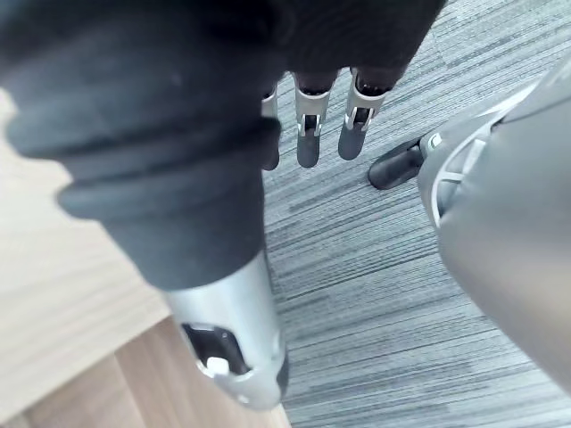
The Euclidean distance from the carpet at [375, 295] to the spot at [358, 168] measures 10.8 in.
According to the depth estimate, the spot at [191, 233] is 2.1 in from the camera.
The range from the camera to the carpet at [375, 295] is 22.8 in.
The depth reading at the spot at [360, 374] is 23.8 in.
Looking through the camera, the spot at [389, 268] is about 22.3 in away.
